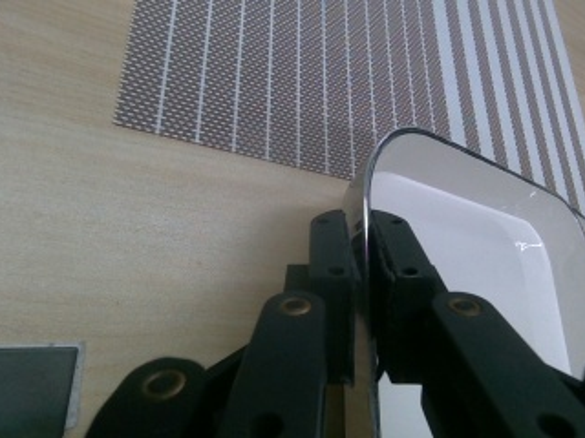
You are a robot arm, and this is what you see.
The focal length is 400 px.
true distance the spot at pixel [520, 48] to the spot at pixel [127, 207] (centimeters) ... 28.1
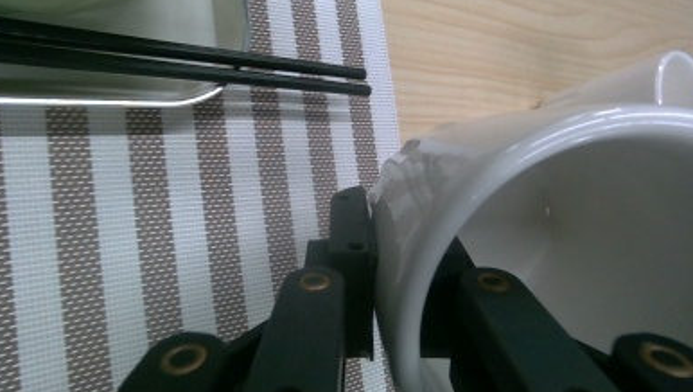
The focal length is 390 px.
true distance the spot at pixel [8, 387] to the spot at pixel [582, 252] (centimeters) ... 19.5
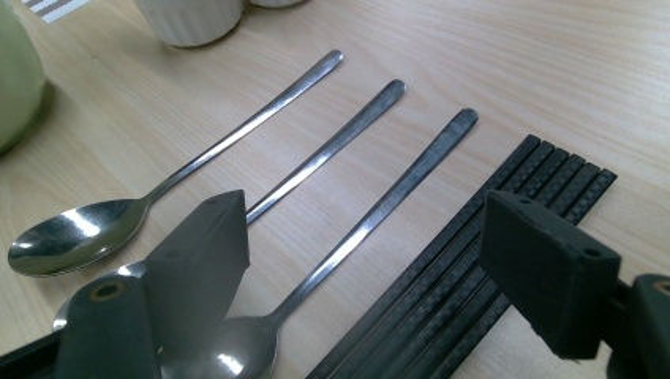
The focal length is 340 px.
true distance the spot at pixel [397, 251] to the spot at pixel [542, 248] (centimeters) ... 7.4
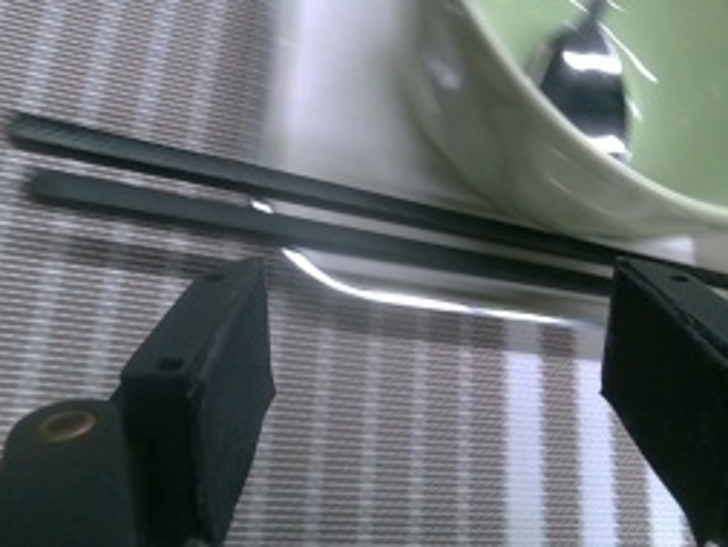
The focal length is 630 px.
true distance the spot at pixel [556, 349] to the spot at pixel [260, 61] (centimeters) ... 11.5
